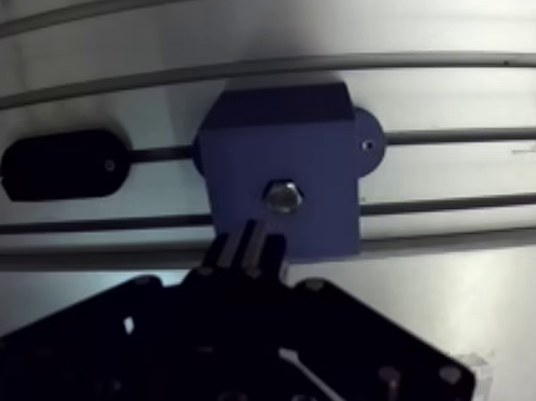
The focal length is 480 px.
How much is the width of the bolt near x=284, y=197? [centimeters] Roughly is fine.
Approx. 2cm.
Could you estimate how far the bolt near x=284, y=197 is from the camera? [centimeters] Roughly is fine.
Approx. 23cm.
